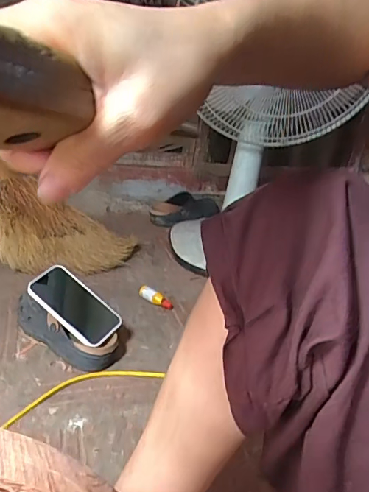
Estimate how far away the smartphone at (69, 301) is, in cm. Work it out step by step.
Edge pixels: (40, 274), (110, 337)
Real size across the view ≈ 14.9 cm
Apparent size = √((110 - 40)² + (337 - 274)²) = 94 px
Focal length ≈ 440 px
Distance from the camera = focal length · real size / apparent size = 440 · 14.9 / 94 = 69.7 cm
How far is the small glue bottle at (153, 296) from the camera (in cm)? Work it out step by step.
Edge pixels: (139, 289), (173, 307)
Real size across the view ≈ 7.6 cm
Apparent size = √((173 - 139)² + (307 - 289)²) = 38 px
Distance from the camera = focal length · real size / apparent size = 440 · 7.6 / 38 = 88.0 cm
